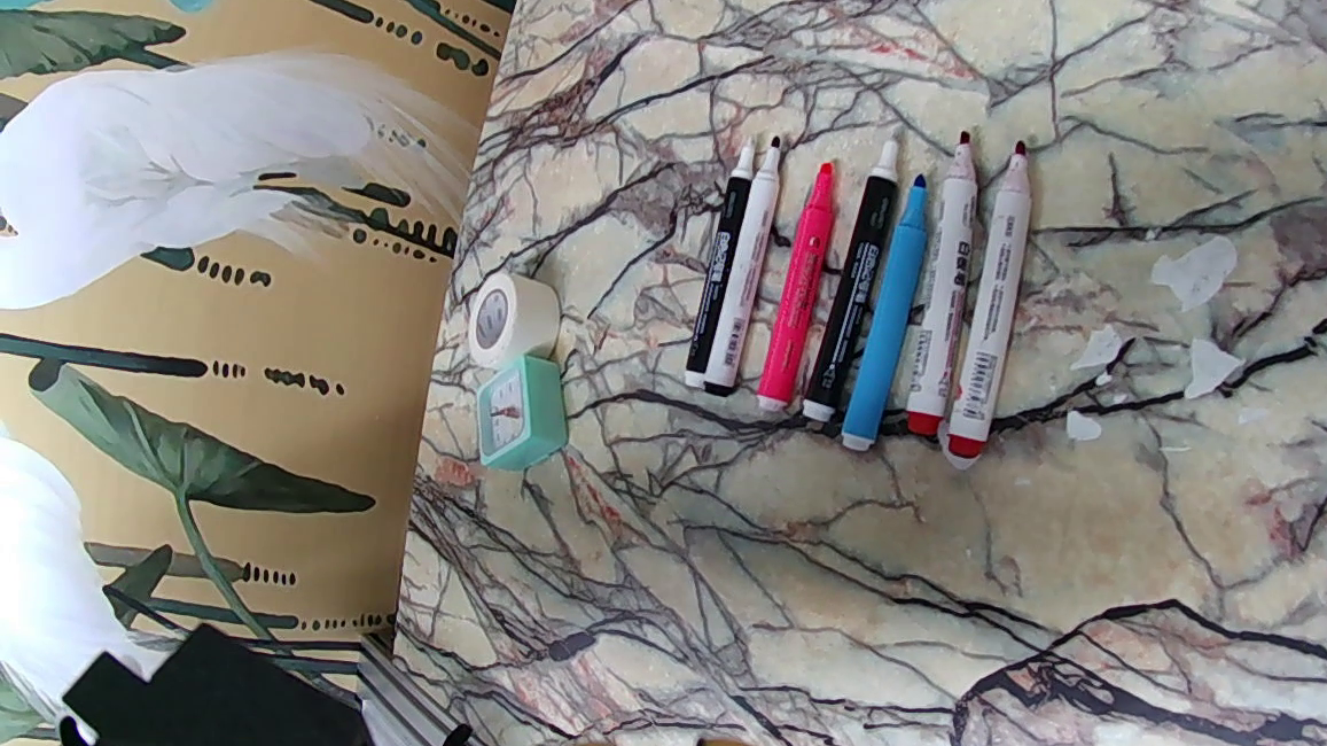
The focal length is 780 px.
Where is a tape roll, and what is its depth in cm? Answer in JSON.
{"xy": [512, 313], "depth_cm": 50.6}
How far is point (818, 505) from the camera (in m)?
0.340
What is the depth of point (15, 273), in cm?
47.2
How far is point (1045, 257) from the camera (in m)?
0.280
